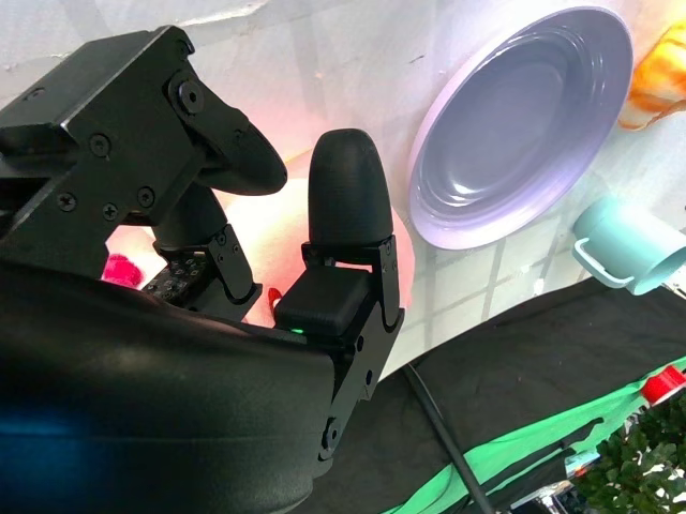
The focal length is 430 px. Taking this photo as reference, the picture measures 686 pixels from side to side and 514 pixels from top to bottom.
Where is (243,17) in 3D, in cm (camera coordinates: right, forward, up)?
(-4.8, 19.8, 11.5)

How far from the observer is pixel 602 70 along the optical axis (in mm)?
293

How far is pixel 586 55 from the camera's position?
28.3 centimetres

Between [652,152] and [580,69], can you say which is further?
[652,152]

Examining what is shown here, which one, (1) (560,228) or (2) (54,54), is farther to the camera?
(1) (560,228)

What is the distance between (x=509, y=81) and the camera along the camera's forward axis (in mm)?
293

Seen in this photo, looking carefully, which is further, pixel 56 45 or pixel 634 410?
pixel 634 410

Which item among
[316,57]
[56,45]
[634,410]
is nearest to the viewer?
[56,45]

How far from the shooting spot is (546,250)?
20.10 inches

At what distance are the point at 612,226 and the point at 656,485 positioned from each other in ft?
15.195

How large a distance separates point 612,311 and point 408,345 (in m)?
0.709

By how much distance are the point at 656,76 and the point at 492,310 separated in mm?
322

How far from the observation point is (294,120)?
0.811ft

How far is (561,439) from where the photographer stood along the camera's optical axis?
1020 millimetres

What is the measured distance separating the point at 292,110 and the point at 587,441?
1.358 m

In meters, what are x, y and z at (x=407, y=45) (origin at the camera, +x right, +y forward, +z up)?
(0.036, 0.248, 0.127)

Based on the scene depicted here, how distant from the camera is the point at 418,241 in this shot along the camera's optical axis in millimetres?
382

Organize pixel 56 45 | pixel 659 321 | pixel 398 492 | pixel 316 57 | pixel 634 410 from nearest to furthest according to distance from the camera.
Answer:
pixel 56 45
pixel 316 57
pixel 398 492
pixel 659 321
pixel 634 410

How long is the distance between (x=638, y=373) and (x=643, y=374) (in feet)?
0.035

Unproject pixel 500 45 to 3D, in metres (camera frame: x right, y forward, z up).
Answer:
(0.091, 0.248, 0.127)

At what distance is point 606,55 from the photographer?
280 mm

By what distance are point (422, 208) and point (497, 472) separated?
0.874 m

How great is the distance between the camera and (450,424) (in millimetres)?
843
